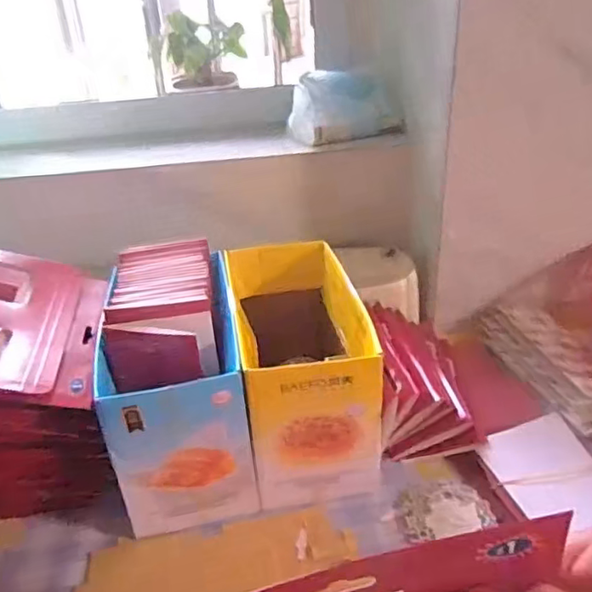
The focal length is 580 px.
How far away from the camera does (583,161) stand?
68.1 cm

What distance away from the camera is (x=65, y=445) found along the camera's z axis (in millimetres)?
500

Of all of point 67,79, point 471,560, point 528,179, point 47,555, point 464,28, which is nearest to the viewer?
point 471,560

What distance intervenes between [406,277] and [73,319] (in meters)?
0.382

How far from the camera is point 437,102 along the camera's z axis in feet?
2.047

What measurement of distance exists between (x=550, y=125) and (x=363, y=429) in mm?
415

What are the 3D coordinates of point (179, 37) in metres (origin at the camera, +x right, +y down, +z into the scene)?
(-0.178, -0.393, 0.876)

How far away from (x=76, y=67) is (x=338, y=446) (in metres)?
0.856

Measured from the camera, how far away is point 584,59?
622 millimetres

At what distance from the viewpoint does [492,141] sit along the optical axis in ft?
2.097

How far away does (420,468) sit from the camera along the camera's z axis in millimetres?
549

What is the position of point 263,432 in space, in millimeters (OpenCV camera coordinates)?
(-27, 113, 476)

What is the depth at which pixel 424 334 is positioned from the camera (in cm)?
67.3

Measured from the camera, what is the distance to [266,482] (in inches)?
19.70

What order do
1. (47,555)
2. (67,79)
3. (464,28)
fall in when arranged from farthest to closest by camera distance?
1. (67,79)
2. (464,28)
3. (47,555)

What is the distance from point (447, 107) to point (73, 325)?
0.437m

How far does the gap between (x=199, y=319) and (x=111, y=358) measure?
8.2cm

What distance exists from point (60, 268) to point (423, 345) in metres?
0.398

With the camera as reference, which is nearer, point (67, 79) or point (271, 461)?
point (271, 461)

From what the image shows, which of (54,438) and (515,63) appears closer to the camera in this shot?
(54,438)

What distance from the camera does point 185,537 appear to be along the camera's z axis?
0.489 meters

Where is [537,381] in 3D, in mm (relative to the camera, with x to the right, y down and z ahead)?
(262, 93, 626)

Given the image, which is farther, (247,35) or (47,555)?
(247,35)
